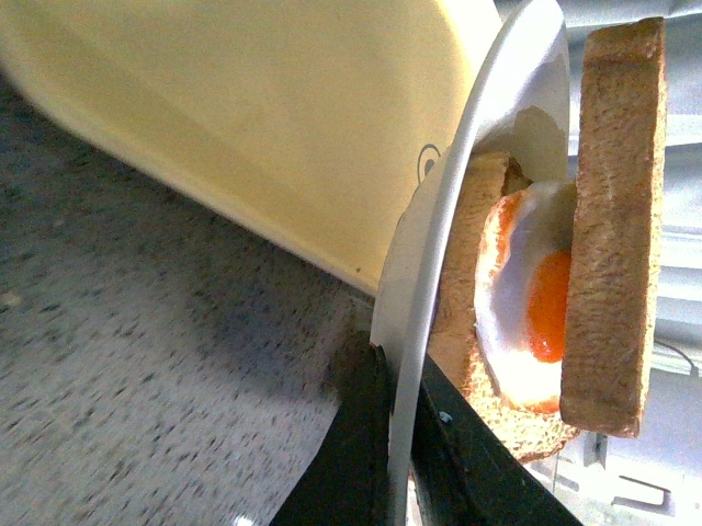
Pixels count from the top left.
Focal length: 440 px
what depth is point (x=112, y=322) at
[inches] 4.6 in
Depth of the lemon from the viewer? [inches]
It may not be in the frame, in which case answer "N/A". N/A
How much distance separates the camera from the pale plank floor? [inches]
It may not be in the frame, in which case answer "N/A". N/A
